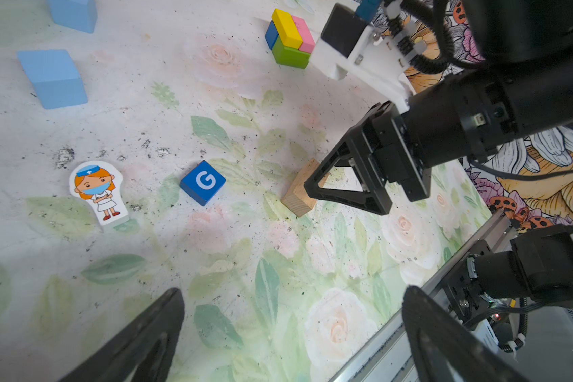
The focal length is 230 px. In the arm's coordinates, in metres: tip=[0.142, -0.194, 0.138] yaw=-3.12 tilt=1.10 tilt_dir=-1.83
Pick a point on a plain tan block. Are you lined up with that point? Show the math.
Plain tan block: at (297, 201)
Where the gripper would land if lowered vertically: (216, 316)
Gap right in the picture ≈ 0.064 m
Gap up in the picture ≈ 0.104 m
Picture right, in the arm's axes = (cos(yaw), sin(yaw)) = (cos(-3.12), sin(-3.12)) = (-1.000, -0.022)
Picture up, in the arm's axes = (-sin(yaw), cos(yaw)) = (0.022, -1.000)
Move = gap right × picture right + gap up × picture up = 0.064 × (-1.000, -0.022) + 0.104 × (0.022, -1.000) = (-0.062, -0.105) m
Goal = tip + move = (0.142, -0.194) + (-0.062, -0.105) = (0.080, -0.299) m
Distance to move = √((-0.062)² + (-0.105)²) = 0.122 m
Lined up (within 0.02 m)? 0.122 ≥ 0.02, so no
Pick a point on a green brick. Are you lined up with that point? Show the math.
Green brick: at (288, 56)
Where the gripper would land if lowered vertically: (216, 316)
Gap right in the picture ≈ 0.048 m
Gap up in the picture ≈ 0.345 m
Picture right, in the arm's axes = (cos(yaw), sin(yaw)) = (cos(-3.12), sin(-3.12)) = (-1.000, -0.022)
Picture up, in the arm's axes = (-sin(yaw), cos(yaw)) = (0.022, -1.000)
Move = gap right × picture right + gap up × picture up = 0.048 × (-1.000, -0.022) + 0.345 × (0.022, -1.000) = (-0.040, -0.346) m
Goal = tip + move = (0.142, -0.194) + (-0.040, -0.346) = (0.102, -0.540) m
Distance to move = √((-0.040)² + (-0.346)²) = 0.348 m
Lined up (within 0.02 m)? 0.348 ≥ 0.02, so no
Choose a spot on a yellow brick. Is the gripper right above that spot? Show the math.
Yellow brick: at (283, 22)
Where the gripper would land if lowered vertically: (216, 316)
Gap right in the picture ≈ 0.025 m
Gap up in the picture ≈ 0.373 m
Picture right, in the arm's axes = (cos(yaw), sin(yaw)) = (cos(-3.12), sin(-3.12)) = (-1.000, -0.022)
Picture up, in the arm's axes = (-sin(yaw), cos(yaw)) = (0.022, -1.000)
Move = gap right × picture right + gap up × picture up = 0.025 × (-1.000, -0.022) + 0.373 × (0.022, -1.000) = (-0.017, -0.374) m
Goal = tip + move = (0.142, -0.194) + (-0.017, -0.374) = (0.125, -0.568) m
Distance to move = √((-0.017)² + (-0.374)²) = 0.374 m
Lined up (within 0.02 m)? 0.374 ≥ 0.02, so no
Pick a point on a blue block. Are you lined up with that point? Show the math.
Blue block: at (49, 67)
Where the gripper would land if lowered vertically: (216, 316)
Gap right in the picture ≈ -0.166 m
Gap up in the picture ≈ 0.156 m
Picture right, in the arm's axes = (cos(yaw), sin(yaw)) = (cos(-3.12), sin(-3.12)) = (-1.000, -0.022)
Picture up, in the arm's axes = (-sin(yaw), cos(yaw)) = (0.022, -1.000)
Move = gap right × picture right + gap up × picture up = -0.166 × (-1.000, -0.022) + 0.156 × (0.022, -1.000) = (0.169, -0.152) m
Goal = tip + move = (0.142, -0.194) + (0.169, -0.152) = (0.311, -0.346) m
Distance to move = √(0.169² + (-0.152)²) = 0.227 m
Lined up (within 0.02 m)? 0.227 ≥ 0.02, so no
